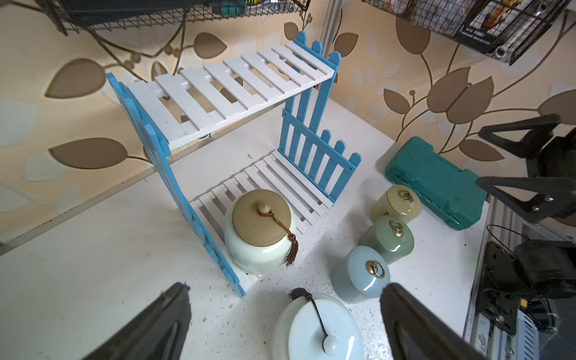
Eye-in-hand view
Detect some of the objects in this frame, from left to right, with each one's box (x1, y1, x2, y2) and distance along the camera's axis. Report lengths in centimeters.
1. blue and white wooden rack: [107, 32, 362, 296]; 21.1 cm
2. white jar with beige lid: [223, 189, 296, 275]; 30.5 cm
3. small blue canister: [331, 246, 391, 303]; 33.7 cm
4. small green canister: [359, 215, 414, 265]; 38.8 cm
5. white jar with beige lid: [370, 184, 422, 224]; 44.0 cm
6. teal plastic case: [385, 136, 487, 230]; 53.2 cm

